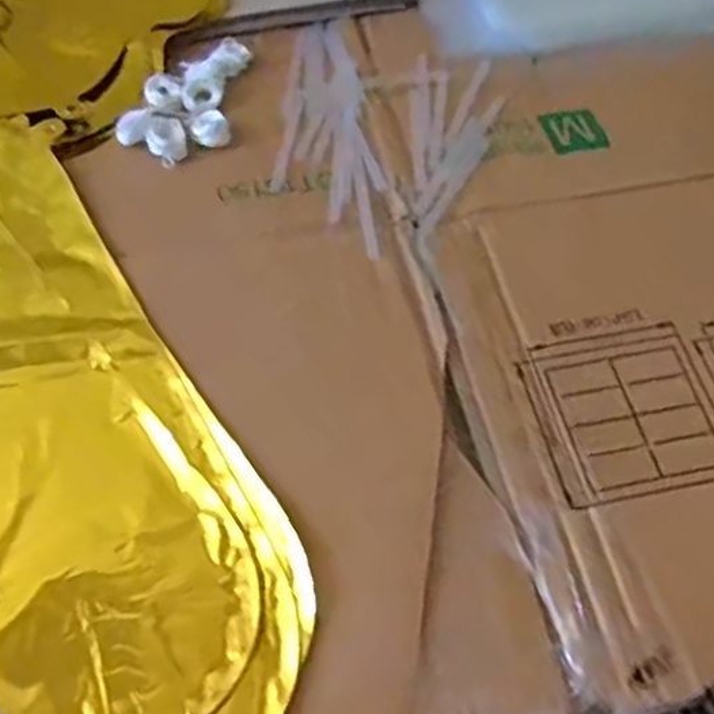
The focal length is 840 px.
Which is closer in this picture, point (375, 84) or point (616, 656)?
point (616, 656)

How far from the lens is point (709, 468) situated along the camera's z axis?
36.9 cm

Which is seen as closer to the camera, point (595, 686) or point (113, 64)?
point (595, 686)

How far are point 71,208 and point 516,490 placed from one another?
0.868 feet

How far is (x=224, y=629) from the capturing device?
0.317 meters

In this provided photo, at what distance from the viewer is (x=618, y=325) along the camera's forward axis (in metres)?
0.407

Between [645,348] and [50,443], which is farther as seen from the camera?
[645,348]

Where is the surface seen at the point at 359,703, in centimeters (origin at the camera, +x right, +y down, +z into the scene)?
(0.1, 12.9, 31.2)

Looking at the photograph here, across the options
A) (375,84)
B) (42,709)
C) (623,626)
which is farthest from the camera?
(375,84)

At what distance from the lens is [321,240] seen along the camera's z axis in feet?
1.412

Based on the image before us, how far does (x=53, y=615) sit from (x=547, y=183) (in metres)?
0.323

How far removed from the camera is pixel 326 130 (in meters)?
0.472

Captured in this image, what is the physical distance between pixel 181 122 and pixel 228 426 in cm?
19.1

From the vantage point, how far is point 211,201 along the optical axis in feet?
1.451

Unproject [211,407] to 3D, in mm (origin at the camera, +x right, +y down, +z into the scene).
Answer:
(-65, 23, 372)

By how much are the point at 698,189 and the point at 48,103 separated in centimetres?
36.7

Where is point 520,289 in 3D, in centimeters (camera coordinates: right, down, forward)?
(8.1, -3.3, 41.7)

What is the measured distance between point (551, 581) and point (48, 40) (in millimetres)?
428

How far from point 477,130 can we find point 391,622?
0.279 m

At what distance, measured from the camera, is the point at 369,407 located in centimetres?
37.9

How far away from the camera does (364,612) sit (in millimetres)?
328

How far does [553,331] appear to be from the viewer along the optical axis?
0.402 m

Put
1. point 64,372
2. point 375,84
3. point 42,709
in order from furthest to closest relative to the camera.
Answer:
point 375,84 > point 64,372 > point 42,709
